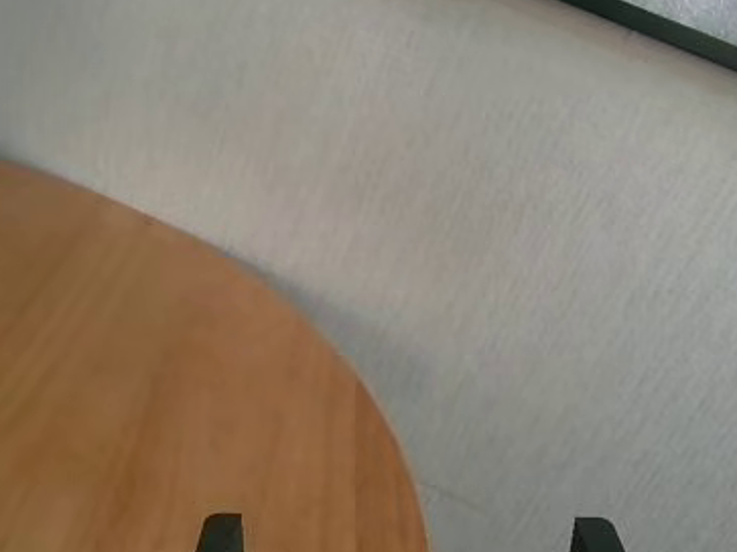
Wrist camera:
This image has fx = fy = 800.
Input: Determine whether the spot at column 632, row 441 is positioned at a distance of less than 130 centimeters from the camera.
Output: Yep.
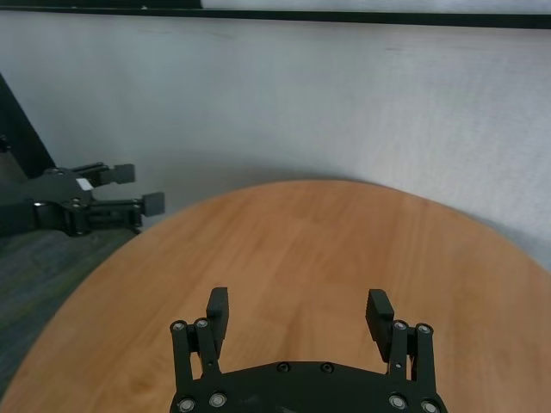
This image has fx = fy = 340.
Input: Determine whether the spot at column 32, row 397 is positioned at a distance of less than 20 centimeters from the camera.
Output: Nope.
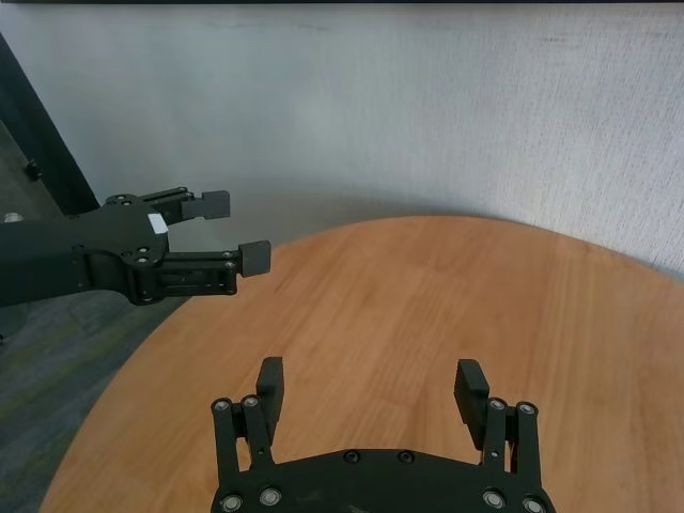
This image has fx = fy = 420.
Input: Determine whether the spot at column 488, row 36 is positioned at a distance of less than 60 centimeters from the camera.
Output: Yep.
